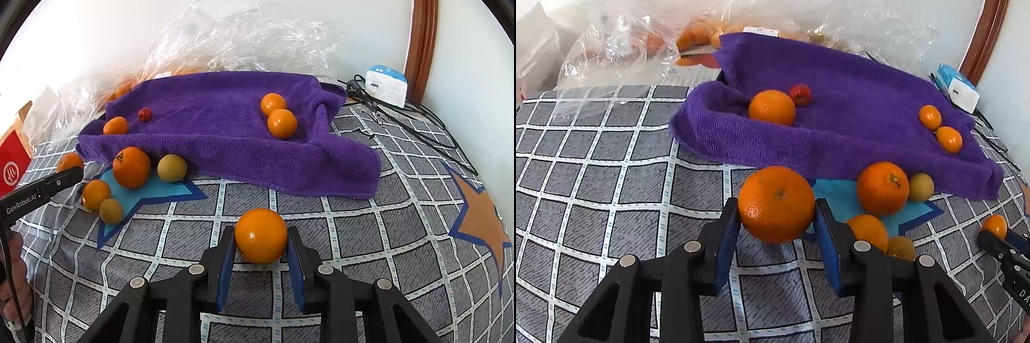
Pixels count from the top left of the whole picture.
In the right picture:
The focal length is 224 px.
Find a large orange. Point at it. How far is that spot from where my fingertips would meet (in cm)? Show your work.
Where the fingertips would meet: at (776, 204), depth ≈ 13.1 cm
Large orange: at (776, 203), depth ≈ 10.0 cm
Forward = object depth − fingertip depth = 10.0 − 13.1 = -3.1 cm
Right of the fingertips ≈ 0.0 cm
Down from the fingertips ≈ -0.9 cm
Total distance = √(forward² + right² + down²) = √((-3.1)² + 0.0² + (-0.9)²) = 3.2 cm
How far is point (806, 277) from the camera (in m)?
0.11
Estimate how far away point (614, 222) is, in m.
0.11
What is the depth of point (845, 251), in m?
0.07
